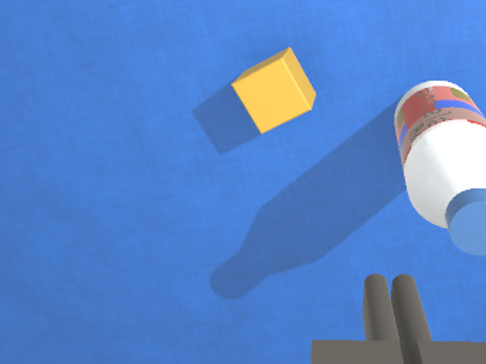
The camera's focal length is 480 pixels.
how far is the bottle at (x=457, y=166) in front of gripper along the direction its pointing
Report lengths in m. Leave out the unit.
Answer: 0.140
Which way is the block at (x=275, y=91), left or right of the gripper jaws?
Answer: left
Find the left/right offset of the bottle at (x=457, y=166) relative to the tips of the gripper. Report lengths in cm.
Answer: 5.6 to the right
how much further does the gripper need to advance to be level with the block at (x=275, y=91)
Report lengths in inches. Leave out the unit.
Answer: 9.3
